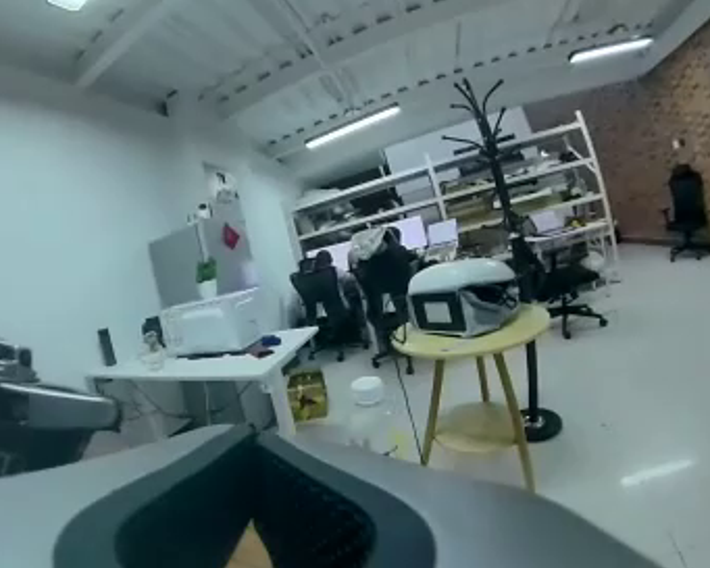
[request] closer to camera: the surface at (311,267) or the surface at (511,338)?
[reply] surface at (511,338)
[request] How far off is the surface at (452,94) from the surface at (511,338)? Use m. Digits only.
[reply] 4.03
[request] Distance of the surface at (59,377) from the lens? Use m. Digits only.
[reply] 1.11
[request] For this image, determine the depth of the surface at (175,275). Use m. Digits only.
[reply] 1.83
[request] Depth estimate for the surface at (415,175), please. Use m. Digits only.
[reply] 4.03
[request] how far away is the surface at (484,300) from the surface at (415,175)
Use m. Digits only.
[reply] 3.27
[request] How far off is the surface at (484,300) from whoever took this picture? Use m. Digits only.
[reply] 1.11
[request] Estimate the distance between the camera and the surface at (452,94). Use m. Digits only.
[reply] 3.93
